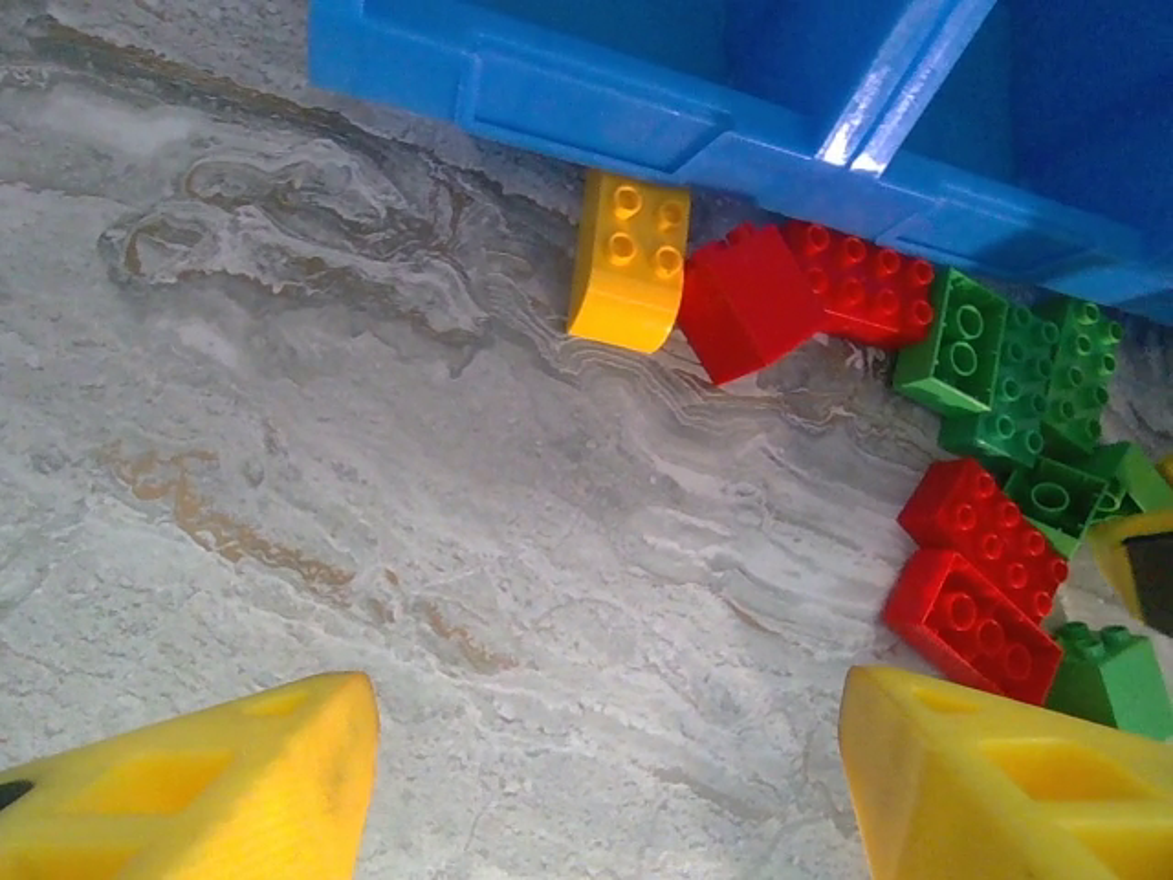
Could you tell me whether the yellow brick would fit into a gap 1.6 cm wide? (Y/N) N
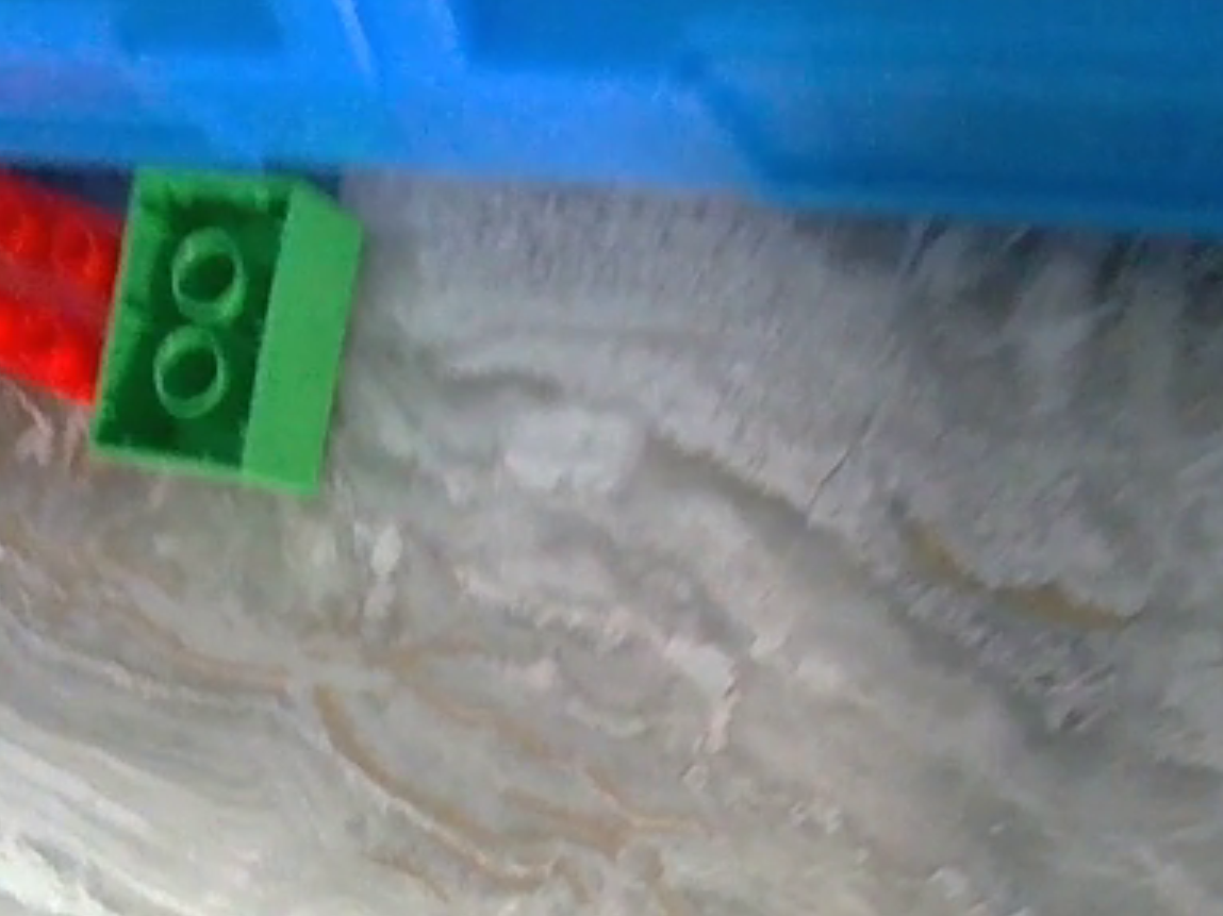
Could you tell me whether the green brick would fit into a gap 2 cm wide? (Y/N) N
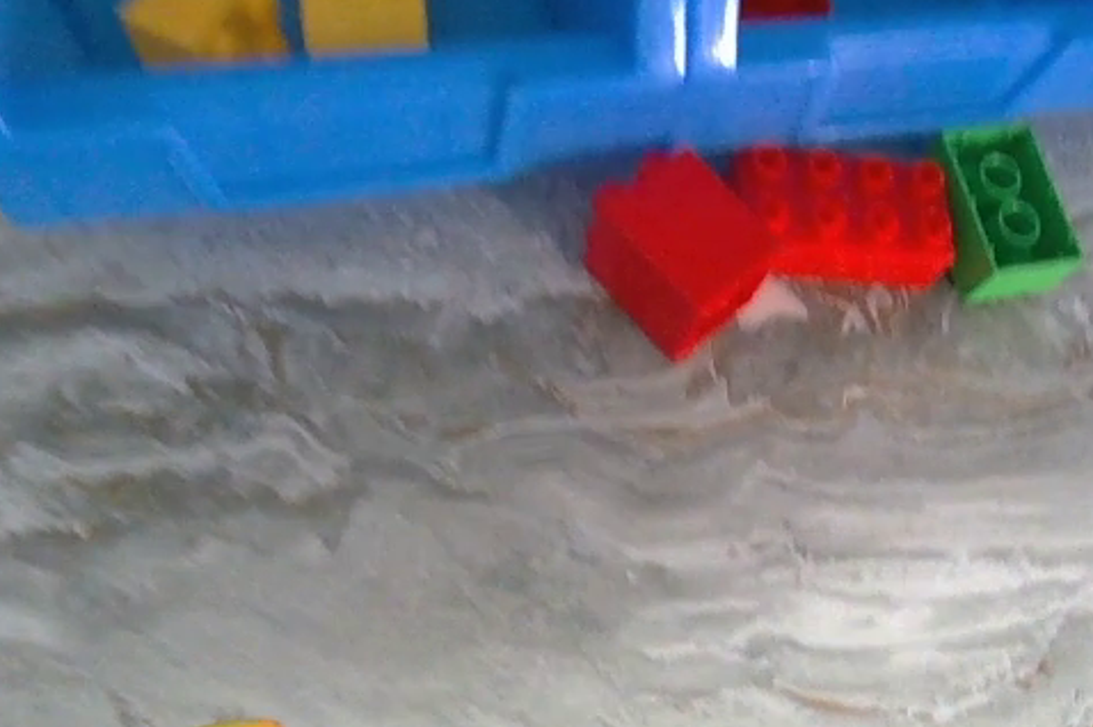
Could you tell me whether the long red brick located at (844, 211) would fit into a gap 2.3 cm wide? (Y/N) N
